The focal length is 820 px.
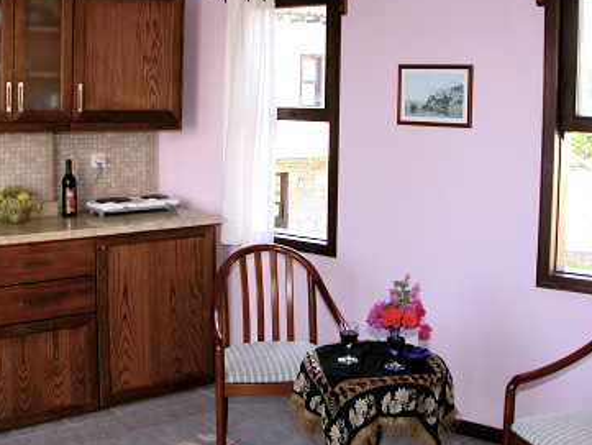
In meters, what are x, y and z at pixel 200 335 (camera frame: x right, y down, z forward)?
(-0.51, 0.60, 4.43)

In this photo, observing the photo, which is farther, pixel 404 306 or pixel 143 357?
pixel 143 357

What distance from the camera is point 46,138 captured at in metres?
4.44

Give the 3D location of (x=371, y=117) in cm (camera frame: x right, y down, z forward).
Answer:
(37, -52, 400)

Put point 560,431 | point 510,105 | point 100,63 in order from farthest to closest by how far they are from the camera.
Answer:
1. point 100,63
2. point 510,105
3. point 560,431

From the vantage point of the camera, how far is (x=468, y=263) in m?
3.76

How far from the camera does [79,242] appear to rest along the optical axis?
13.1ft

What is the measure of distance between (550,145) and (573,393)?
107cm

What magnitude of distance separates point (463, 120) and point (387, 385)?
4.74ft

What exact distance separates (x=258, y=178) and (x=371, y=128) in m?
0.70

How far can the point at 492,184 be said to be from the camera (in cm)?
364

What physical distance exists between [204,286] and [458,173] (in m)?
1.52

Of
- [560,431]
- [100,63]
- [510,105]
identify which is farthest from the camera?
[100,63]

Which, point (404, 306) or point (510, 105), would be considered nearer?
point (404, 306)

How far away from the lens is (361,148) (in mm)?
4053

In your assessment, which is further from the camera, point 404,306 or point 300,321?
point 300,321

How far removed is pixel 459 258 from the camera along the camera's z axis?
3.78m

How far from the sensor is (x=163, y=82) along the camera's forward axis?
14.6 feet

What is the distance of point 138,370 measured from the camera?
13.9ft

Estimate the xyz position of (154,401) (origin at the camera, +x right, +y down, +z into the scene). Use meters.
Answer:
(-0.72, 0.92, 4.27)

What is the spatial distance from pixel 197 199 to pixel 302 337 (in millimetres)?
1048

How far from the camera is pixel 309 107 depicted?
4306 millimetres

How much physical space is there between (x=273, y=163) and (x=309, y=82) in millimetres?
465
